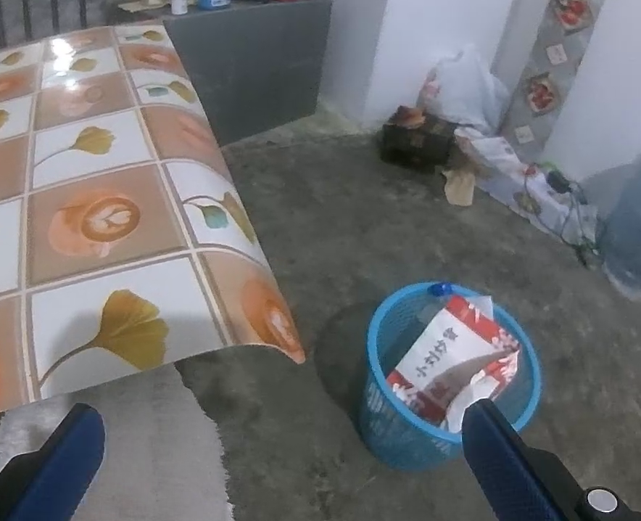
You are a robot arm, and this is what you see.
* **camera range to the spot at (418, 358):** 22 in
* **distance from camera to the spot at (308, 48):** 47 in
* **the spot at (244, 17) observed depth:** 38 in
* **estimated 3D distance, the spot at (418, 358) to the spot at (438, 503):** 10 in
